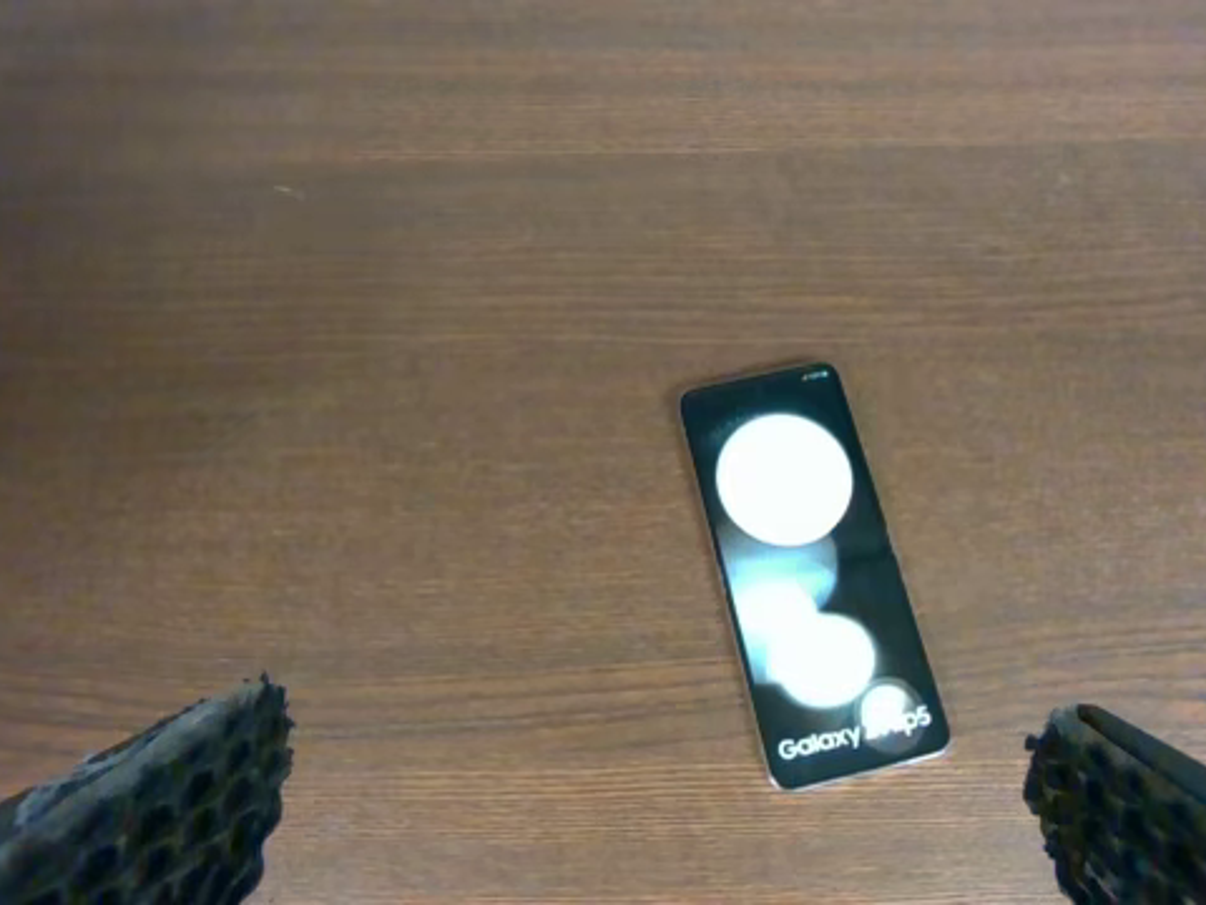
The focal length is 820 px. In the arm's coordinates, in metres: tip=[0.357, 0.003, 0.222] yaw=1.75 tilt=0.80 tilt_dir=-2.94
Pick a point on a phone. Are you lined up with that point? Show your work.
Phone: pixel (810, 576)
Where the gripper would land, going straight down: (686, 748)
Offset right in the image ~ 0.048 m
Offset up in the image ~ 0.064 m
Image right, in the arm's axes = (cos(yaw), sin(yaw)) = (cos(1.75), sin(1.75)) = (-0.178, 0.984)
Image up, in the arm's axes = (-sin(yaw), cos(yaw)) = (-0.984, -0.178)
Move = offset right * image right + offset up * image up = 0.048 * (-0.178, 0.984) + 0.064 * (-0.984, -0.178) = (-0.072, 0.036) m
Target = tip + move = (0.357, 0.003) + (-0.072, 0.036) = (0.285, 0.039) m
Length of the move = sqrt((-0.072)**2 + 0.036**2) = 0.080 m
Lined up (within 0.02 m)? 0.080 >= 0.02, so no
